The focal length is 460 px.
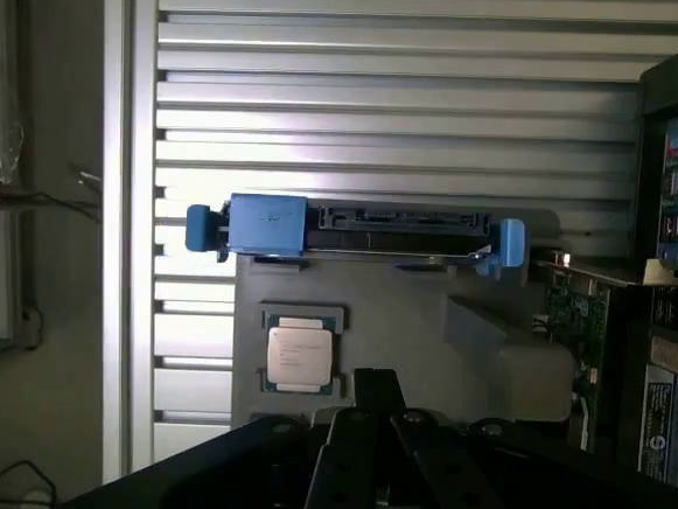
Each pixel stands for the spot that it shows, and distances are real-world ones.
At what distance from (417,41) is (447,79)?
1.30 inches

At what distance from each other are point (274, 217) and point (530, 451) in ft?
0.34

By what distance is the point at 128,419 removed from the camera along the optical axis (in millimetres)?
331

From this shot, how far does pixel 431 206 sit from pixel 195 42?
7.75 inches

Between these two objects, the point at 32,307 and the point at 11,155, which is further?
the point at 32,307

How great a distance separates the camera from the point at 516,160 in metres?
0.31

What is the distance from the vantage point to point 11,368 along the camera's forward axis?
1157 millimetres

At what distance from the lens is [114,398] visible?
1.056 ft

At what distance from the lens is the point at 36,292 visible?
114.3cm

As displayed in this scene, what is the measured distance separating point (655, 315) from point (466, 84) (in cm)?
19.5

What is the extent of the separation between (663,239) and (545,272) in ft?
0.30

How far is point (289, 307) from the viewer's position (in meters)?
0.30

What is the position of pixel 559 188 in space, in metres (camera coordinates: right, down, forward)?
(0.151, -0.045, 0.313)

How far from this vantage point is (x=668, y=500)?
0.08 meters

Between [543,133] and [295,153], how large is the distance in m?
0.17

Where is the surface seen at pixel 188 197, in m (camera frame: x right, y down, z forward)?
(-0.105, -0.039, 0.318)

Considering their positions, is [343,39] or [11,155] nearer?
[343,39]

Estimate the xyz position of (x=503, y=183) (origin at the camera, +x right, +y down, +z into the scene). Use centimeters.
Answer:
(11.2, -4.8, 31.4)

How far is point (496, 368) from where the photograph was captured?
7.28 inches

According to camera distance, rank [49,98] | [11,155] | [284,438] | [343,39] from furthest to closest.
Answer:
[49,98], [11,155], [343,39], [284,438]

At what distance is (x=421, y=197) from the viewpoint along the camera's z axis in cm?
31.5

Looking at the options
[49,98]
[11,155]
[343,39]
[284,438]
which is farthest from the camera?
[49,98]

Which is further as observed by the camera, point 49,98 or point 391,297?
point 49,98
